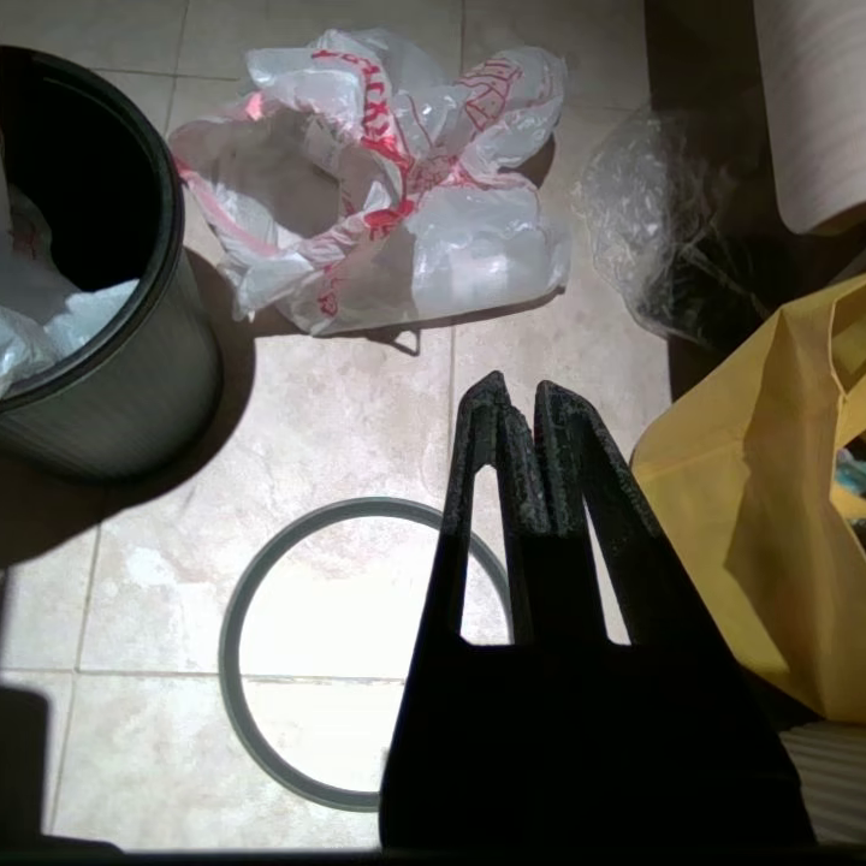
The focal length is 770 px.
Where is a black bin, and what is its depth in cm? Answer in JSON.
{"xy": [100, 416], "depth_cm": 52.8}
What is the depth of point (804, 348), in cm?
45.4
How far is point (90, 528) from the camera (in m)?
0.672
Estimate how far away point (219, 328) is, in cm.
73.9
